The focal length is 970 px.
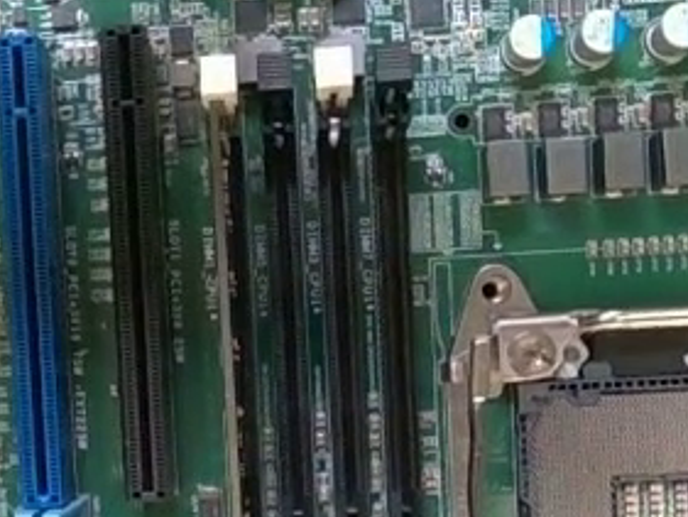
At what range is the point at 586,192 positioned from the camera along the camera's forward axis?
0.621ft

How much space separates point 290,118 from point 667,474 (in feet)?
0.319

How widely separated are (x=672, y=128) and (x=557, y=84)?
2.2 centimetres

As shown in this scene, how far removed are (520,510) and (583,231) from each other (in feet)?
0.179

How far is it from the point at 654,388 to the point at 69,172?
0.119 m

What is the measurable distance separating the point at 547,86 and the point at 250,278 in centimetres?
6.7

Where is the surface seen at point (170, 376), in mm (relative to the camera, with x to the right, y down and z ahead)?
(-34, 23, 186)

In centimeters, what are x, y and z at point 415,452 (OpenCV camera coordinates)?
(1.3, 3.7, 18.7)

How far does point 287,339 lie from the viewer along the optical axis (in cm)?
18.6

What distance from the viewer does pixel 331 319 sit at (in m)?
0.187

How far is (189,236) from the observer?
190 mm

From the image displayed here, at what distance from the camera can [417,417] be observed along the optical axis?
0.617 feet

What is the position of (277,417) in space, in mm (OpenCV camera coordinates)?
(-13, 31, 185)

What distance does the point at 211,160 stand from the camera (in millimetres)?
183

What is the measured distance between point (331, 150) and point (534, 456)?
7.0cm

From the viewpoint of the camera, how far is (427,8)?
0.196 meters

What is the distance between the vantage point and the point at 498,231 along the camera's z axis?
0.193 metres

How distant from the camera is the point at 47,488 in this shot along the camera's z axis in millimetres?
177
